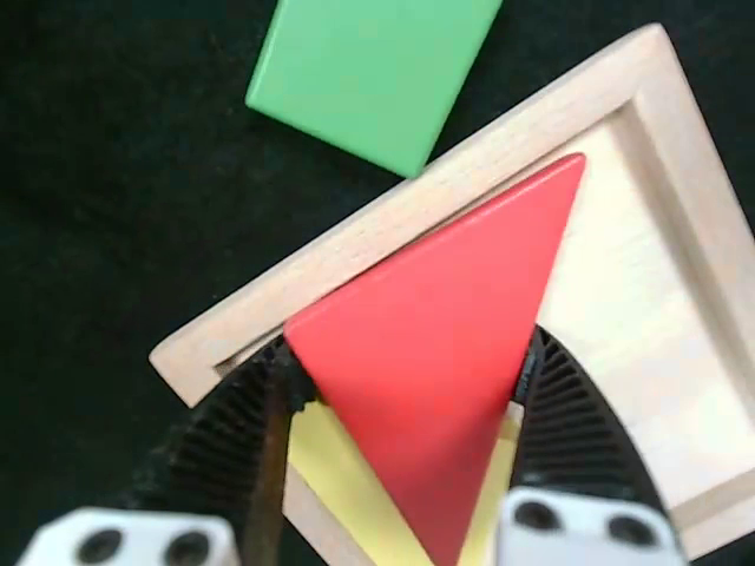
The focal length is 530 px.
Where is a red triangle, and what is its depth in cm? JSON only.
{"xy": [413, 350], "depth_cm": 11.8}
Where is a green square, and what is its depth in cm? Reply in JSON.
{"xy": [366, 76], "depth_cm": 9.8}
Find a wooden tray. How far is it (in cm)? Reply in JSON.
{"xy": [651, 297], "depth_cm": 12.7}
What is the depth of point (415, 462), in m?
0.13
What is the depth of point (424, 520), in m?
0.14
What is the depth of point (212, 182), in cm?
11.4
